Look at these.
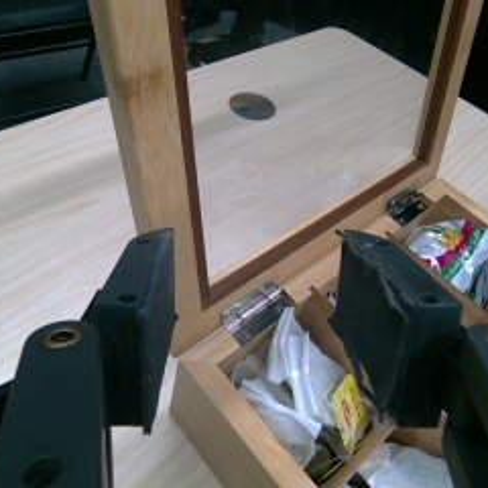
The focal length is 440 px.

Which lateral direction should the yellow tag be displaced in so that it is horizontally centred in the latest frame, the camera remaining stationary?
left
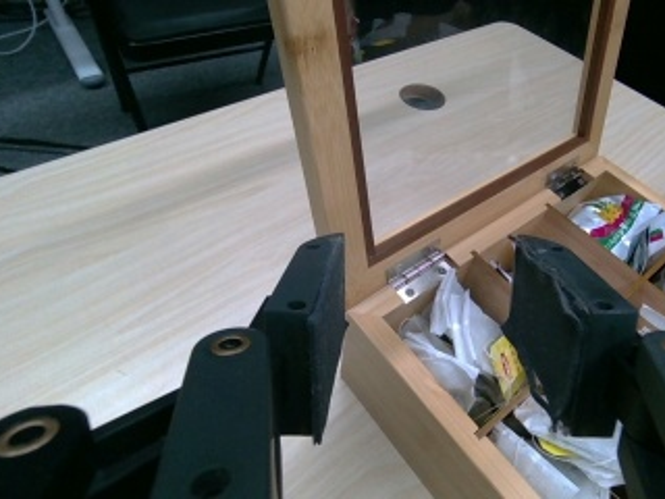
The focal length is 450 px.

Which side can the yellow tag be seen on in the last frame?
right
